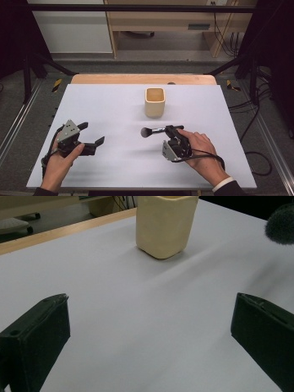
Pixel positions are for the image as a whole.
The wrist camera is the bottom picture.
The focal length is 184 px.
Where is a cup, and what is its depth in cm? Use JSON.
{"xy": [166, 220], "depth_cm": 28.8}
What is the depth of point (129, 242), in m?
0.394
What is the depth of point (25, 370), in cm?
6.1
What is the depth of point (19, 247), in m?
0.412
